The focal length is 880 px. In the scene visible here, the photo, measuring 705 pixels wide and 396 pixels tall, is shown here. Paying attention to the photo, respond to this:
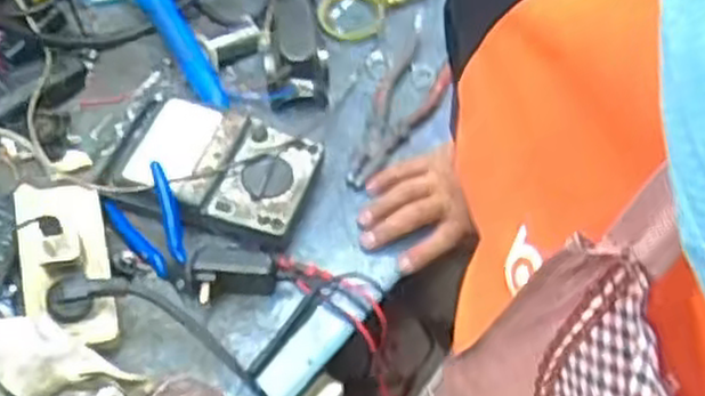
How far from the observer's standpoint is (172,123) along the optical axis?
86.0 centimetres

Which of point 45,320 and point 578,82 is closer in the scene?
point 578,82

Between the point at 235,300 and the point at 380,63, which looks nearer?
the point at 235,300

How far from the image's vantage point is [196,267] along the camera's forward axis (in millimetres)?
760

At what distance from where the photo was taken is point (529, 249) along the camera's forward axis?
0.305 metres

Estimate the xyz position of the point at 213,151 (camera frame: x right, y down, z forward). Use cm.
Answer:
(-12.7, -4.3, 80.4)

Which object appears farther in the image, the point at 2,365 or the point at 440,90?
the point at 440,90

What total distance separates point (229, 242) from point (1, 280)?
19.4 centimetres

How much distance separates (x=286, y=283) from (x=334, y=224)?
0.260ft

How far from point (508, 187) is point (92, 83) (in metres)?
0.664

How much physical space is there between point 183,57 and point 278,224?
0.226m

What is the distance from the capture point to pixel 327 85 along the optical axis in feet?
2.975

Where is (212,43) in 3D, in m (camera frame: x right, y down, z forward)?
(-0.143, -0.158, 0.902)

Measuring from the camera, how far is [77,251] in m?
0.698

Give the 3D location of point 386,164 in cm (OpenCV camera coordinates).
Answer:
(3.3, -3.3, 86.5)

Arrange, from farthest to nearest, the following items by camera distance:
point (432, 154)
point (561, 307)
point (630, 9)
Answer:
point (432, 154) > point (561, 307) > point (630, 9)

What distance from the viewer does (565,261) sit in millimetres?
270

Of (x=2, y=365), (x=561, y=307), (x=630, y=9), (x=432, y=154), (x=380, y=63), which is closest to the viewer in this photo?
(x=630, y=9)

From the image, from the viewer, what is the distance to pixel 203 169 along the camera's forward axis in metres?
0.795

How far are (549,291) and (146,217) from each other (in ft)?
1.929

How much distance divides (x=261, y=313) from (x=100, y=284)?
143 millimetres

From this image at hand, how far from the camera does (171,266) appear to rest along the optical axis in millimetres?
786

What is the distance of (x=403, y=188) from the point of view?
2.684 ft
